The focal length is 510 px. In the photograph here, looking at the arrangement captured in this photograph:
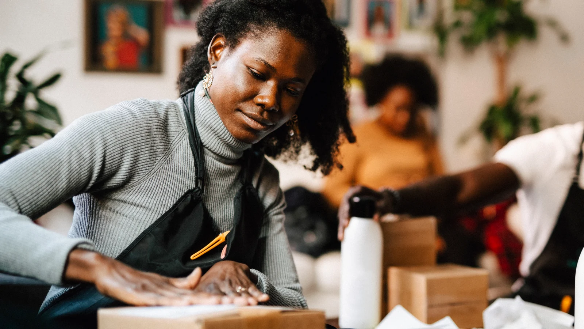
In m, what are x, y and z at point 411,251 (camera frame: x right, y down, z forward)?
(0.29, 0.21, 1.22)

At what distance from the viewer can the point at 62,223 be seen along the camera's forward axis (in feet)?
7.14

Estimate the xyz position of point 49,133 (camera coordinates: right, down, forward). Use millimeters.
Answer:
(-641, -81, 1356)

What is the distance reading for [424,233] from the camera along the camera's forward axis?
124cm

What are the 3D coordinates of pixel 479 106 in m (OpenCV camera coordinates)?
(1.32, -0.41, 3.61)

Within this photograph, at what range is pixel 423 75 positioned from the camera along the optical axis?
3145mm

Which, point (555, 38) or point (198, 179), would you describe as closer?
point (198, 179)

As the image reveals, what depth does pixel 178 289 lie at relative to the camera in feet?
2.31

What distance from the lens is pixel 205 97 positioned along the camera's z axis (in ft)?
3.21

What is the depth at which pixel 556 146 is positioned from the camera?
155cm

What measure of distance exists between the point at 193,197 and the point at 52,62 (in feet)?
7.27

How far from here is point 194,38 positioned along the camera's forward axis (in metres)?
3.00

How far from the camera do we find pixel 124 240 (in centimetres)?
86

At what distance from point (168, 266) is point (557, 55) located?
374 cm

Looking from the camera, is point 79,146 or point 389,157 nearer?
point 79,146

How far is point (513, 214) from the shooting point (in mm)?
2836

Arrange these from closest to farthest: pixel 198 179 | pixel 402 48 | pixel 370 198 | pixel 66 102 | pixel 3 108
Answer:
pixel 198 179 → pixel 370 198 → pixel 3 108 → pixel 66 102 → pixel 402 48

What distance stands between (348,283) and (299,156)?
0.33m

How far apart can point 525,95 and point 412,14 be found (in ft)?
3.35

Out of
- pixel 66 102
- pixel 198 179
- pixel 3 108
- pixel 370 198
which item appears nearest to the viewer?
pixel 198 179

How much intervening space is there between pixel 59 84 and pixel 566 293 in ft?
8.24

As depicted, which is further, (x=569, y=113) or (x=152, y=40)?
(x=569, y=113)

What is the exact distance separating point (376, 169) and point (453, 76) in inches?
47.4
